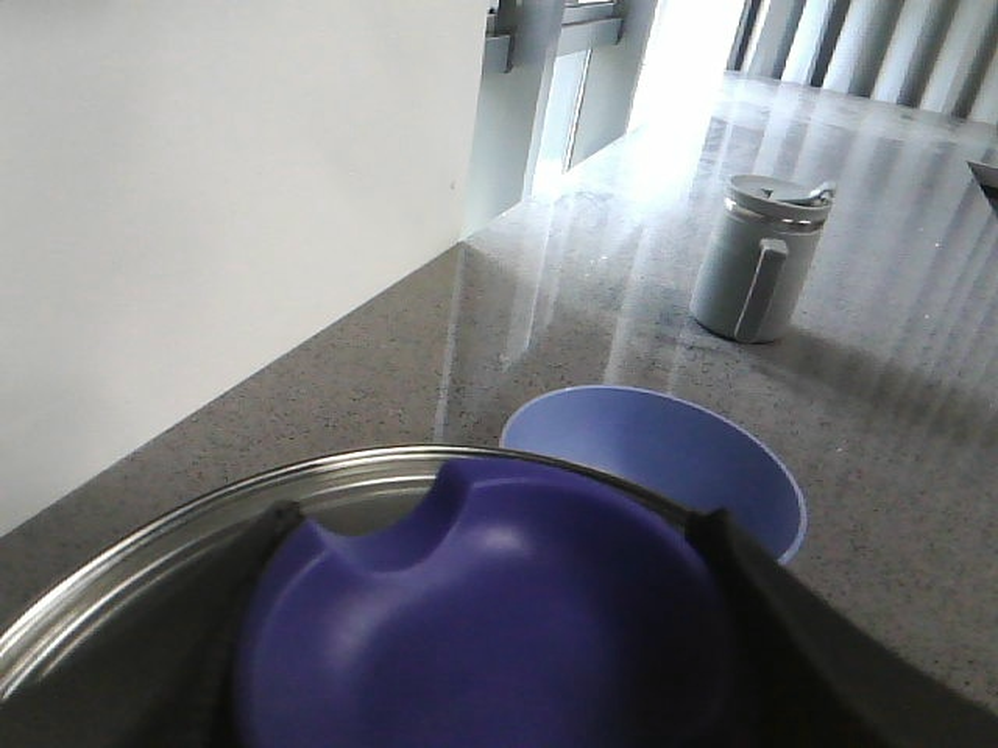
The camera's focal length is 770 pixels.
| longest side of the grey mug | 138 mm |
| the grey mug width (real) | 78 mm |
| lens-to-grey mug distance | 600 mm |
